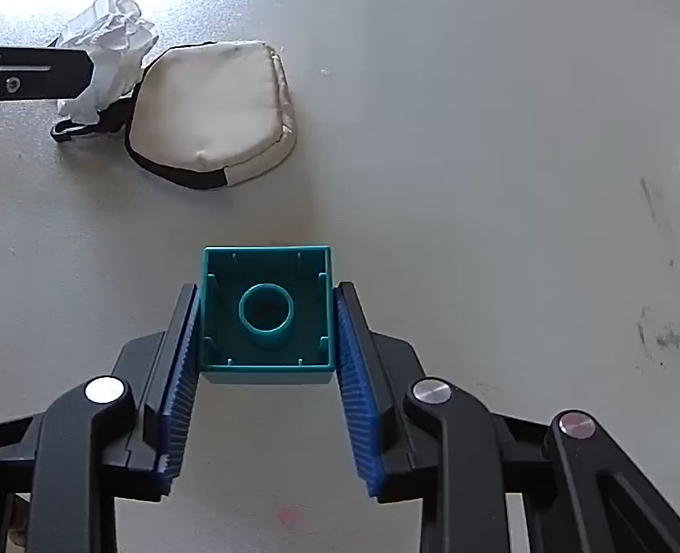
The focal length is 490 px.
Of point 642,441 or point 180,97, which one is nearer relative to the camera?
point 642,441

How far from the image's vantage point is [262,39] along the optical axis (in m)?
0.244

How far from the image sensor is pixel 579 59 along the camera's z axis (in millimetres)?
243

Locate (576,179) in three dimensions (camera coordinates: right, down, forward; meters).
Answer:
(0.115, -0.041, 0.214)

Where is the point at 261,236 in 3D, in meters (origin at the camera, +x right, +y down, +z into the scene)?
(-0.033, -0.016, 0.202)

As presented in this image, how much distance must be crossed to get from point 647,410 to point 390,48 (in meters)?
0.219

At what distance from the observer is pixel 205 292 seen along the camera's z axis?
114 mm

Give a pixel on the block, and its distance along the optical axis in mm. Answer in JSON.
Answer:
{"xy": [269, 311], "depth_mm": 120}

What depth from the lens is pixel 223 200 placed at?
0.682 ft

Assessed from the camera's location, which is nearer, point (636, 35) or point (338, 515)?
point (338, 515)

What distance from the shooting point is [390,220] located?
20.6 cm

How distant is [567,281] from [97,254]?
20.3 cm

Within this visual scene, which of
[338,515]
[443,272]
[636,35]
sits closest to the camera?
[338,515]

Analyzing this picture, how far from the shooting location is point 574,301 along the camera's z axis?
7.60 inches

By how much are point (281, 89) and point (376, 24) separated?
81 mm

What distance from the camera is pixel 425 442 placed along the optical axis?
81mm

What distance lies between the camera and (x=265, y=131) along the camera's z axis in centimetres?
20.0

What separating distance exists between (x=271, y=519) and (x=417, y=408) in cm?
10.9
